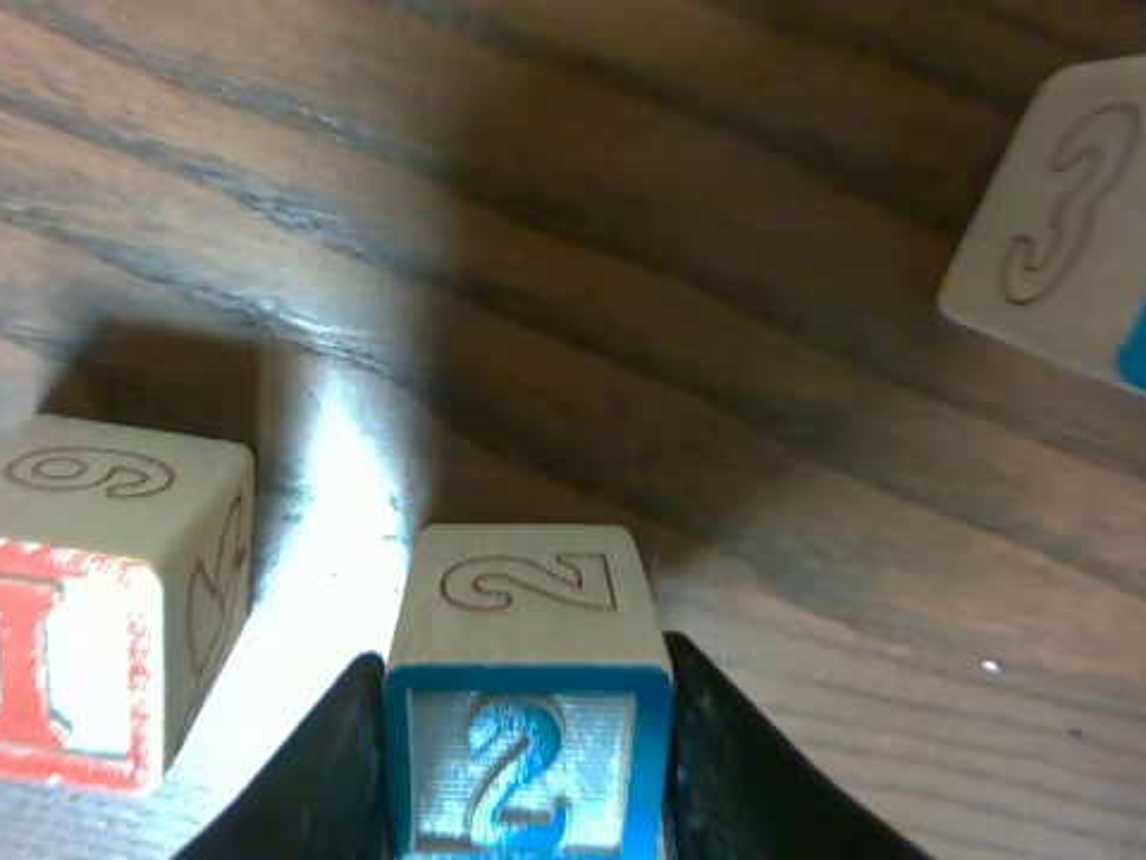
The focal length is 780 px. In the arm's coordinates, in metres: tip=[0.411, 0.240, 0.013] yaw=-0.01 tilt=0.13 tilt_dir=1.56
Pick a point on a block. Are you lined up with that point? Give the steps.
Block: at (56, 562)
Spot straight below the gripper: (499, 711)
Gap right in the image: about -0.042 m
Gap up in the image: about 0.028 m
Image right, in the arm's axes = (cos(yaw), sin(yaw)) = (cos(-0.01), sin(-0.01)) = (1.000, -0.010)
Image up, in the arm's axes = (-sin(yaw), cos(yaw)) = (0.010, 1.000)
Move = gap right * image right + gap up * image up = -0.042 * (1.000, -0.010) + 0.028 * (0.010, 1.000) = (-0.042, 0.028) m
Goal = tip + move = (0.411, 0.240) + (-0.042, 0.028) = (0.369, 0.268) m
Distance to move = sqrt((-0.042)^2 + 0.028^2) = 0.050 m
Lined up (within 0.02 m)? 0.050 >= 0.02, so no
